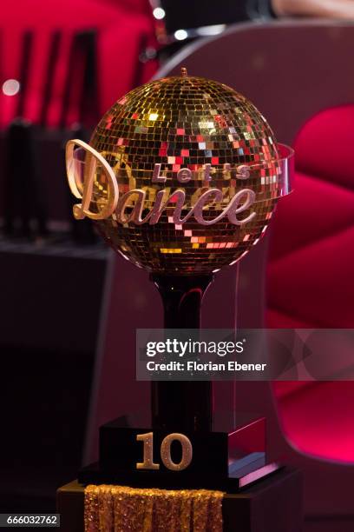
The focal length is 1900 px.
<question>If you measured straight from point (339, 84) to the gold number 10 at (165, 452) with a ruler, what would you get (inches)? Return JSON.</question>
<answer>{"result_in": 23.4}</answer>
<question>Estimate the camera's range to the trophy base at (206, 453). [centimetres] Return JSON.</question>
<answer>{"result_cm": 197.8}</answer>
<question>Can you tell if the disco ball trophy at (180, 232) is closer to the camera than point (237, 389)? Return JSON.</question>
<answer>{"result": true}</answer>
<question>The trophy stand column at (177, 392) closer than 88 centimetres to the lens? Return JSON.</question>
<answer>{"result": false}</answer>
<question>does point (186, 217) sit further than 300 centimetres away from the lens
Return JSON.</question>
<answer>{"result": false}</answer>
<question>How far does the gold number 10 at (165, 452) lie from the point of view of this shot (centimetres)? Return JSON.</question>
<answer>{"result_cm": 198.4}</answer>
